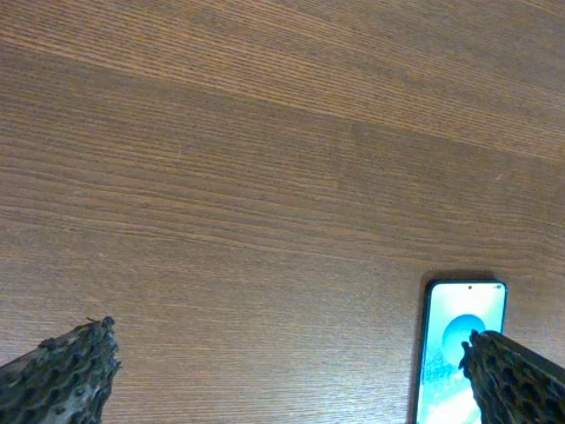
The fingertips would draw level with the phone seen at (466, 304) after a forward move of 181 millimetres.
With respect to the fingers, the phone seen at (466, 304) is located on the right.
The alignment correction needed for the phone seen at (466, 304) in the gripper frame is 140 millimetres right and 136 millimetres down.
